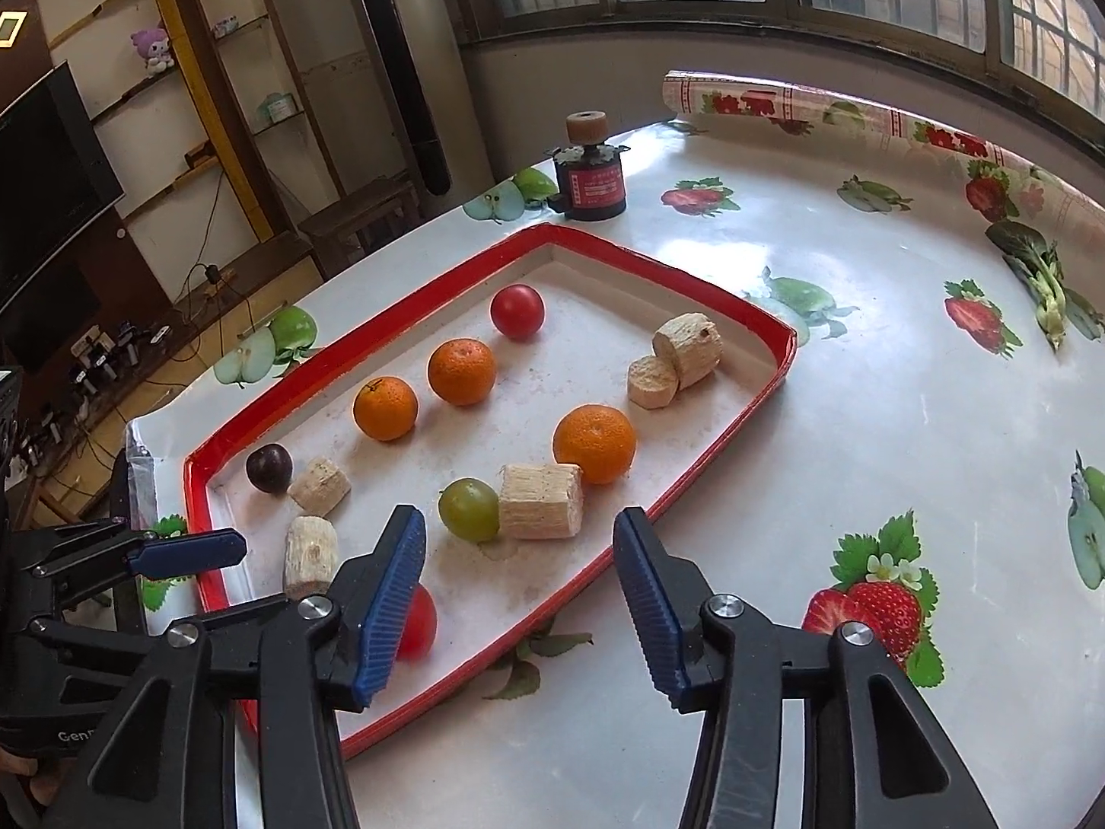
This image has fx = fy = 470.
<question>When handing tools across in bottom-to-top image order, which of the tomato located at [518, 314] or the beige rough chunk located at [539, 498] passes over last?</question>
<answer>the tomato</answer>
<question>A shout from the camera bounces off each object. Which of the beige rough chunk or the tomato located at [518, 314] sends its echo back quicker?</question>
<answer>the beige rough chunk</answer>
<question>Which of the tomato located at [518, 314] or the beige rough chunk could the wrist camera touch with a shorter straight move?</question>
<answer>the beige rough chunk</answer>
